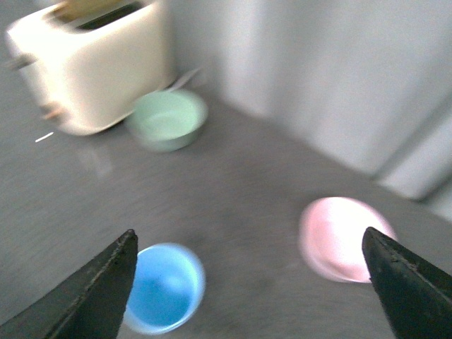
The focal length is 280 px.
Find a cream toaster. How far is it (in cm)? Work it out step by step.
Location: (75, 90)
Endpoints: (88, 21), (97, 131)
Size in the image = sqrt((97 - 88)^2 + (131 - 21)^2) = 110 px
Physical size: about 17.7 cm
Depth = focal length * physical size / size in the image = 280 * 17.7 / 110 = 45.1 cm
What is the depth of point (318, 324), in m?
0.352
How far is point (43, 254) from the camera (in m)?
0.362
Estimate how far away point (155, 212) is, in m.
0.424
